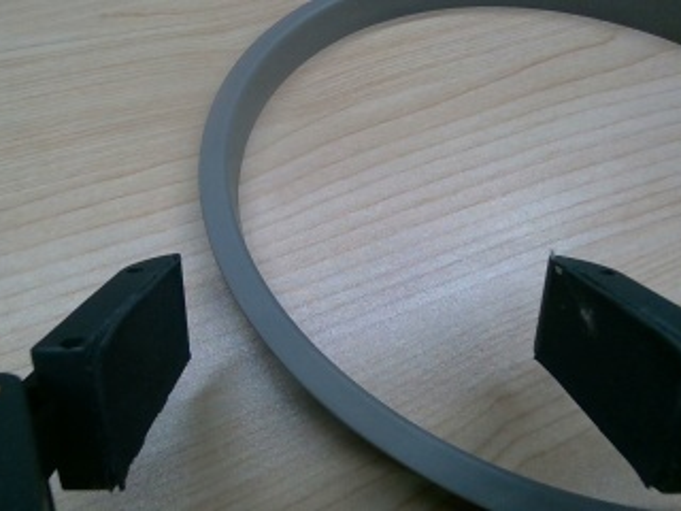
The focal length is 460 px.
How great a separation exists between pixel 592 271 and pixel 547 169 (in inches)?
2.92

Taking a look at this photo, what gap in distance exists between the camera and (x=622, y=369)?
74mm

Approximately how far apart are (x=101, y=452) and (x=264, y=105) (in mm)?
129

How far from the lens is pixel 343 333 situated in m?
0.116

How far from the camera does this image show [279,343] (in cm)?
8.9

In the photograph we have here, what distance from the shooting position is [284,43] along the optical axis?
16.6 centimetres

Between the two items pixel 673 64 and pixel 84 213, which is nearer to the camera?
pixel 84 213

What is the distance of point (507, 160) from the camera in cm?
15.1

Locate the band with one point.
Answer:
[290,320]

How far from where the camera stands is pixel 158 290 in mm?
80

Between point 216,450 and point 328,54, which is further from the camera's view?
point 328,54

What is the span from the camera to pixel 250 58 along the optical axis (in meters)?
0.158

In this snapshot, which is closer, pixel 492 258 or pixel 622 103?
pixel 492 258

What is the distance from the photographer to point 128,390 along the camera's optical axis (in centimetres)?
6.9

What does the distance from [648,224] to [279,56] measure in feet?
0.428

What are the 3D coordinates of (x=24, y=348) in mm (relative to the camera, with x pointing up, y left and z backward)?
(-23, 79, -111)

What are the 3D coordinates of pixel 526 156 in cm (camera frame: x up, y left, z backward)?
(3.2, -6.0, -15.2)

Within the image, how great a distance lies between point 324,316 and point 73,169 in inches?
3.80
